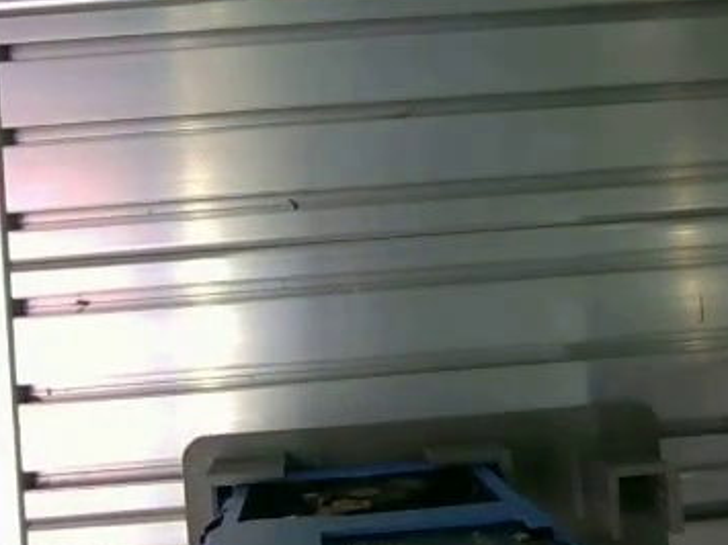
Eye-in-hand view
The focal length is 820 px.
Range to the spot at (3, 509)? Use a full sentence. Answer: Relative to the camera, the spot at (3, 509) sits at a depth of 364 millimeters.
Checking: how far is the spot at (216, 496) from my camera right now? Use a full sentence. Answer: The depth of the spot at (216, 496) is 329 millimeters.
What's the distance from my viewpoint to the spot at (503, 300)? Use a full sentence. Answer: Measured from the camera, the spot at (503, 300) is 382 millimeters away.
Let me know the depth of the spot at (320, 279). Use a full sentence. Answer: Relative to the camera, the spot at (320, 279) sits at a depth of 380 millimeters.
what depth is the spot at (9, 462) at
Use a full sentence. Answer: Relative to the camera, the spot at (9, 462) sits at a depth of 365 millimeters.
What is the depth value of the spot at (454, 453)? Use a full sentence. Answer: Relative to the camera, the spot at (454, 453) sits at a depth of 355 millimeters.
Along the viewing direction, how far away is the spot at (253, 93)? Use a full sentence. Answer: The image puts the spot at (253, 93) at a depth of 380 millimeters.
